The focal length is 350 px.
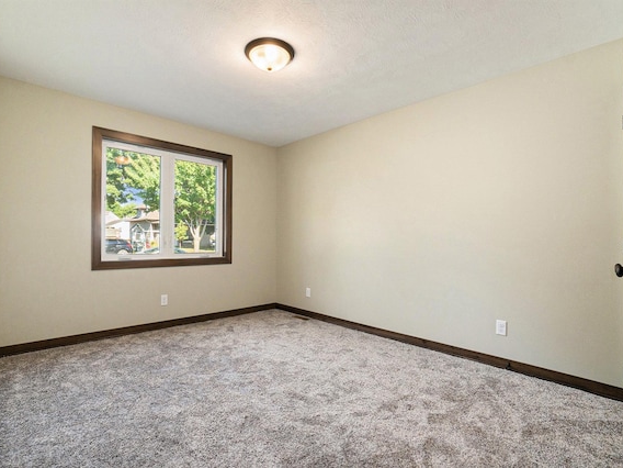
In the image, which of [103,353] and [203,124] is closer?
[103,353]

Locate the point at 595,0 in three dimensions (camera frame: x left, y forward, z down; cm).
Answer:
(-167, 205, -138)

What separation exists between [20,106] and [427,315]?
4327 millimetres

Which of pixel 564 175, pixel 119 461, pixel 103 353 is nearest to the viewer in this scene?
pixel 119 461

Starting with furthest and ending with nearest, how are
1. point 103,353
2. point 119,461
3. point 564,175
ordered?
point 103,353
point 564,175
point 119,461

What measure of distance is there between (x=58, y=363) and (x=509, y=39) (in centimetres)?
432

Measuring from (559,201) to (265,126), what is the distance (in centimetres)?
322

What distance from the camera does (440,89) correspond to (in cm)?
325

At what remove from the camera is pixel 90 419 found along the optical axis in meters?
2.02

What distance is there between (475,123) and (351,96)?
46.7 inches

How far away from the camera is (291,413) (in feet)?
6.93

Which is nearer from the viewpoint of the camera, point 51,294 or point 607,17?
point 607,17

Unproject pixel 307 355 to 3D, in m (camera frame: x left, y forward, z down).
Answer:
(0.04, 3.19, 1.12)

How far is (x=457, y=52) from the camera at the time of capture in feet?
8.58

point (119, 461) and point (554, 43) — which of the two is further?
point (554, 43)

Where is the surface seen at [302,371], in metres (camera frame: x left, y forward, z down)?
(0.08, 2.79, 1.11)

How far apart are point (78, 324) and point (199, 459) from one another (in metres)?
2.57

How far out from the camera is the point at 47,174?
130 inches

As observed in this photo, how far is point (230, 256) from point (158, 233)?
1012 millimetres

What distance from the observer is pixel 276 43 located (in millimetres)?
2468

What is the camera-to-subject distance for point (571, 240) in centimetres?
258

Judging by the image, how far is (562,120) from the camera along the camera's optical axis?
2625 mm

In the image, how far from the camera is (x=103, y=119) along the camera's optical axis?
3.66 m
